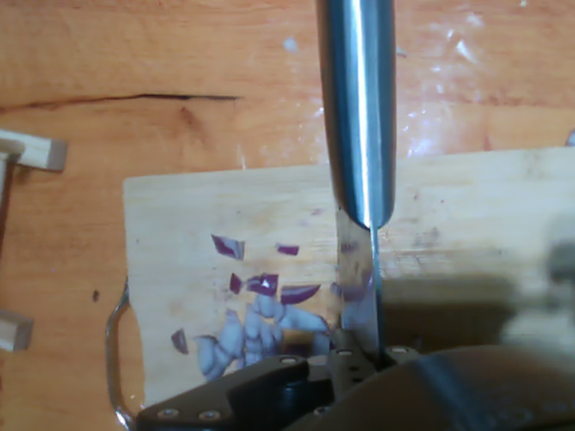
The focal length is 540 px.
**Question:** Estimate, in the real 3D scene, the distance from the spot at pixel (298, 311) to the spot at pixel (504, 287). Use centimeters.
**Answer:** It's about 11.5 centimeters.

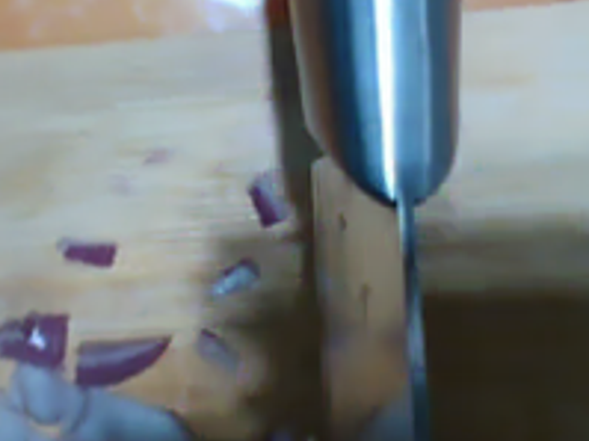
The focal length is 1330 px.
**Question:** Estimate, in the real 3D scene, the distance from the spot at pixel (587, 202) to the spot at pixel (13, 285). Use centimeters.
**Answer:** It's about 13.6 centimeters.

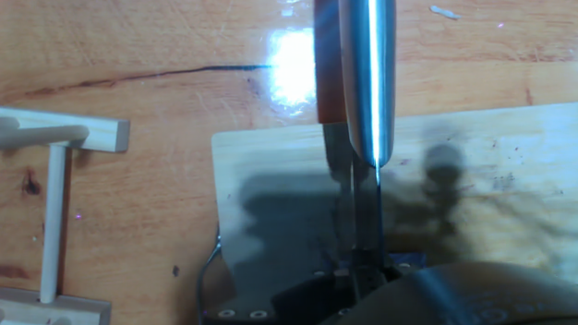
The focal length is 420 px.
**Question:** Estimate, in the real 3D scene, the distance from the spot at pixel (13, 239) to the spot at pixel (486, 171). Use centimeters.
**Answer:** It's about 31.4 centimeters.

